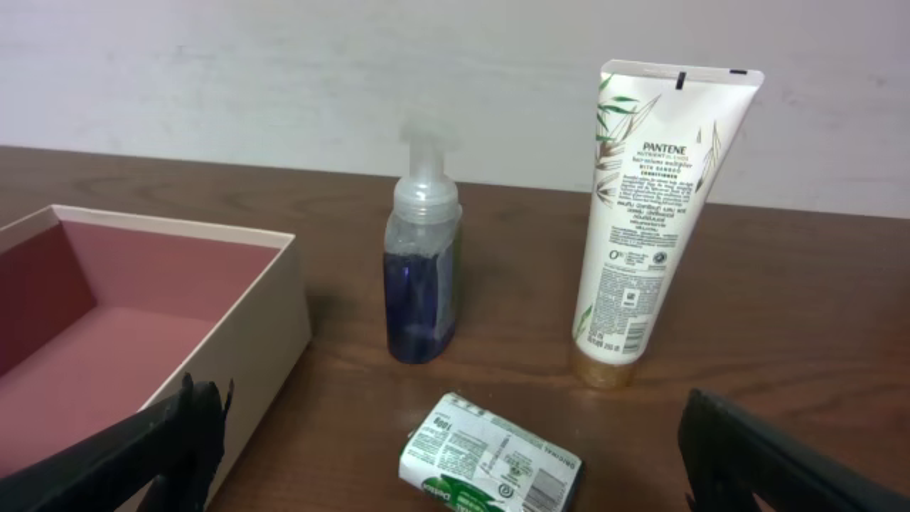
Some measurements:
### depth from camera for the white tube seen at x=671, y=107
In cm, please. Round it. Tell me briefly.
I'd estimate 23 cm.

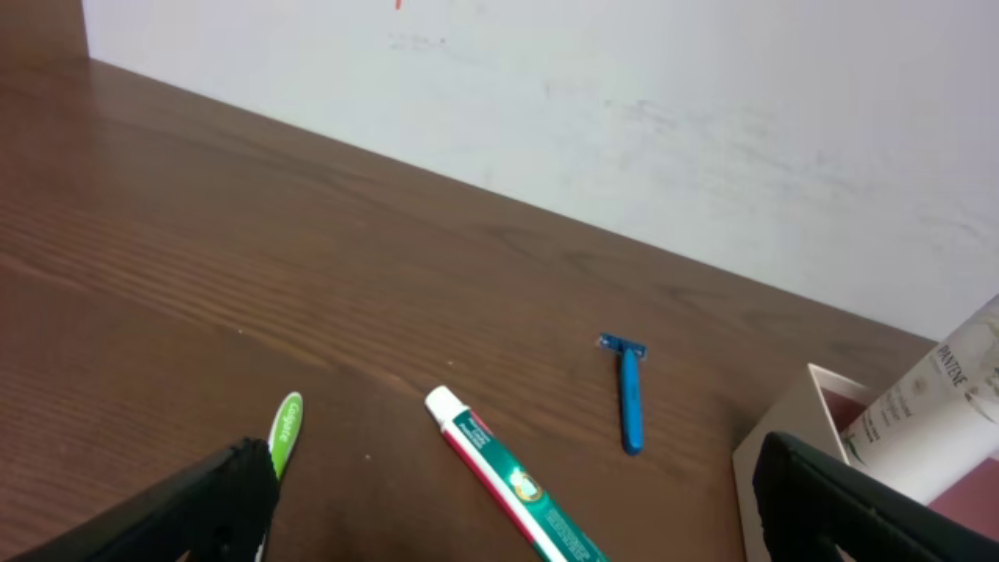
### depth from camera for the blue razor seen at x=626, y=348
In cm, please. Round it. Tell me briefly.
I'd estimate 40 cm.

